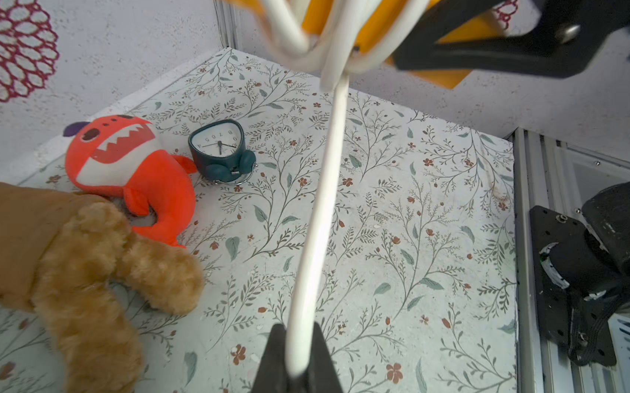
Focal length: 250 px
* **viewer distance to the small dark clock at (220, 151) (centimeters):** 37.2
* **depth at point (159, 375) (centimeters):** 24.9
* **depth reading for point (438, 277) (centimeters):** 34.6
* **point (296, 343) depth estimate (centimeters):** 7.2
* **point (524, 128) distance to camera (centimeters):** 55.3
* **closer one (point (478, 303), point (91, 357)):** point (91, 357)
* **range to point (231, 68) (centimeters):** 60.9
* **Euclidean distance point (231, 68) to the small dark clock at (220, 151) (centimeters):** 34.0
